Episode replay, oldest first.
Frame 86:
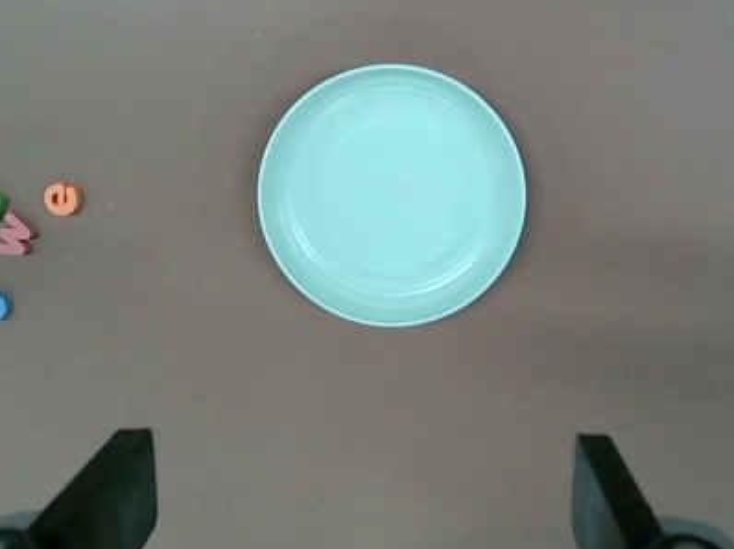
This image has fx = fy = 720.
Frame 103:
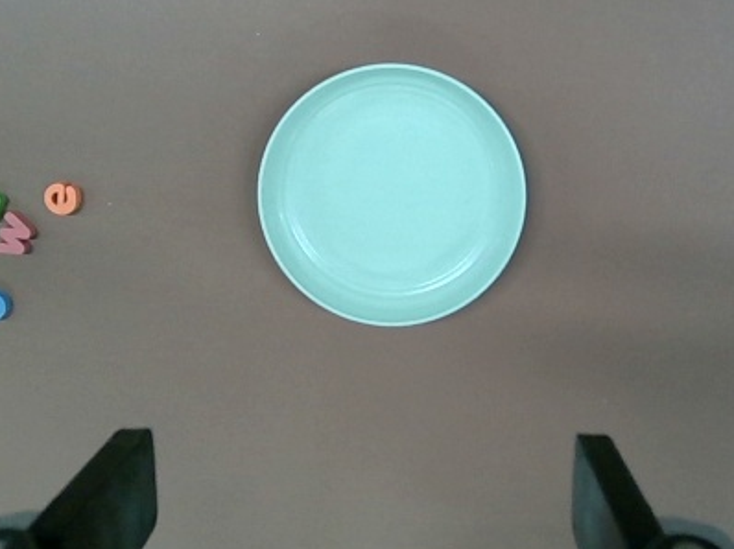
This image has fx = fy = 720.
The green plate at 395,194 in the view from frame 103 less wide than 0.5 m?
yes
